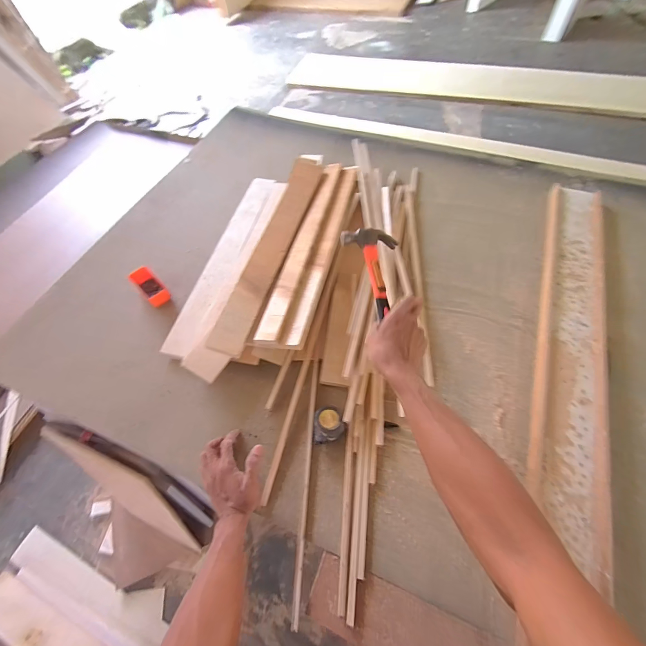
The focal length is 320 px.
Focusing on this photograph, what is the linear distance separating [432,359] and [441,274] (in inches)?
9.58

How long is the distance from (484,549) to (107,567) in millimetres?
1473

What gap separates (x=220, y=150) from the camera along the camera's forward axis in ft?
3.712

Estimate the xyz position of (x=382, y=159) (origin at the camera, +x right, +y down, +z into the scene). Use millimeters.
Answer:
(188, -520, 1005)

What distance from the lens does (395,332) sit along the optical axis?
474 millimetres

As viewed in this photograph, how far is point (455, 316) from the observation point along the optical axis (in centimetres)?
74.2

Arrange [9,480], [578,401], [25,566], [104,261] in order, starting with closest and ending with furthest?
1. [578,401]
2. [104,261]
3. [25,566]
4. [9,480]

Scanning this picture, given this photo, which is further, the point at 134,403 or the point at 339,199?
the point at 339,199

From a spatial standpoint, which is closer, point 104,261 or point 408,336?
point 408,336

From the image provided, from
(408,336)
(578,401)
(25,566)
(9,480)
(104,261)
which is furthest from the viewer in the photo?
(9,480)

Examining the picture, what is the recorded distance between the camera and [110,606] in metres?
1.122

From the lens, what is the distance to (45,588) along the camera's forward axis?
1.164 meters

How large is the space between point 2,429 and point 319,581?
1.649 metres

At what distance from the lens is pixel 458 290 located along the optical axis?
0.790m

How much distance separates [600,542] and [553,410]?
0.206 meters

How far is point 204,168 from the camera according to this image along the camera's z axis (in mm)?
1090

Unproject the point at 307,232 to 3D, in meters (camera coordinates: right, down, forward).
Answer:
(-0.039, -0.225, 0.791)

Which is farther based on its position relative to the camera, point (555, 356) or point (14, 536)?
point (14, 536)

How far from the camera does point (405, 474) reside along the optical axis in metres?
0.572

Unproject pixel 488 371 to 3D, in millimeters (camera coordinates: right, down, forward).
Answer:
(350, 102, 669)

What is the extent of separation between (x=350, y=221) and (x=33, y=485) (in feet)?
5.559

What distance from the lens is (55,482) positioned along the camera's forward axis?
1.312m

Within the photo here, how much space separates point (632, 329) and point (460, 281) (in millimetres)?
360
